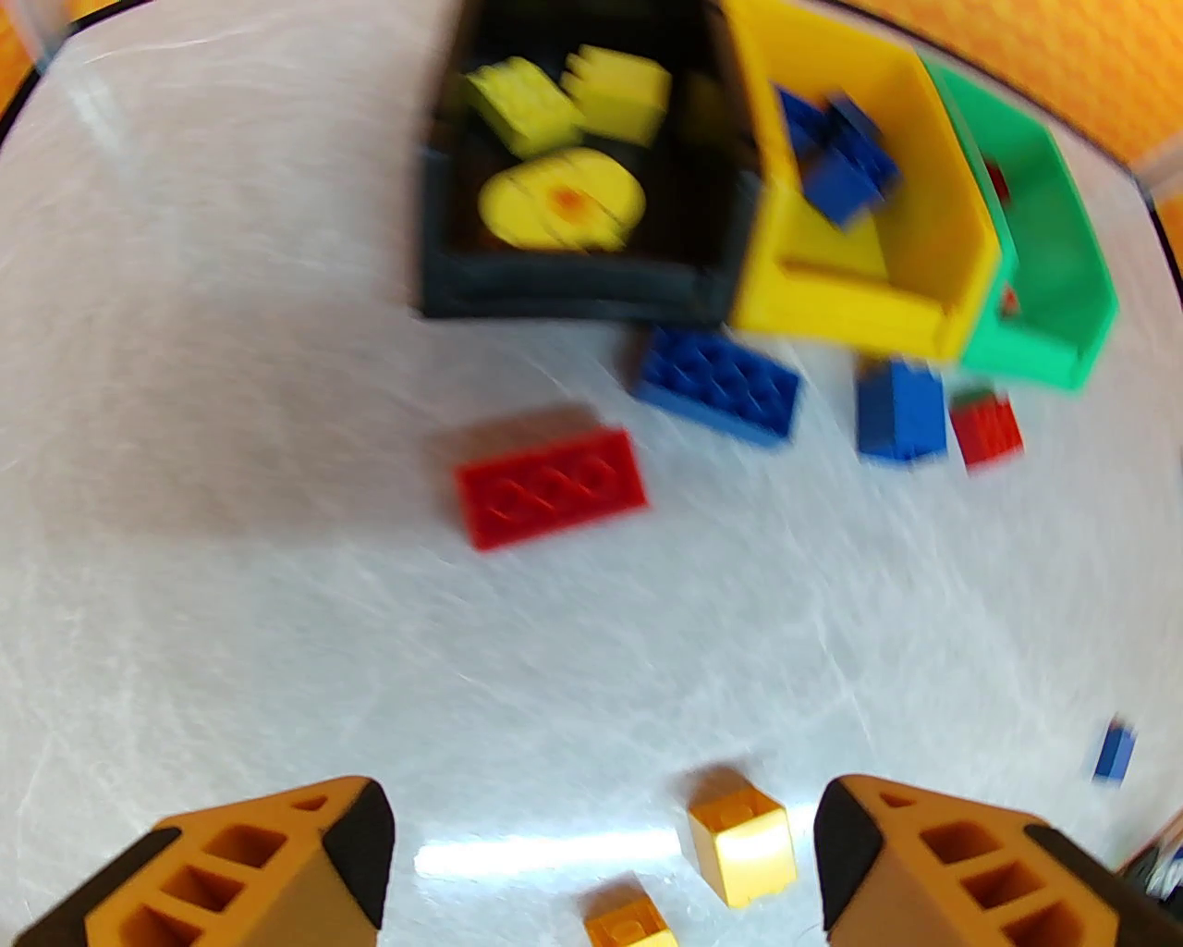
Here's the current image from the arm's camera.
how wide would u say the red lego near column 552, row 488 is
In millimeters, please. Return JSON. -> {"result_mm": 30}
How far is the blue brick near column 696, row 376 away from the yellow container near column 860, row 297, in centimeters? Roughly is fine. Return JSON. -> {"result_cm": 8}
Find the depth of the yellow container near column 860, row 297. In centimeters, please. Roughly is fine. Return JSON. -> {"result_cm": 23}
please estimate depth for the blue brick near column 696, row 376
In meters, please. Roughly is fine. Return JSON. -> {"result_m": 0.24}
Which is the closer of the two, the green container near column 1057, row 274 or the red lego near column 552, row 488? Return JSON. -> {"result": "red lego"}
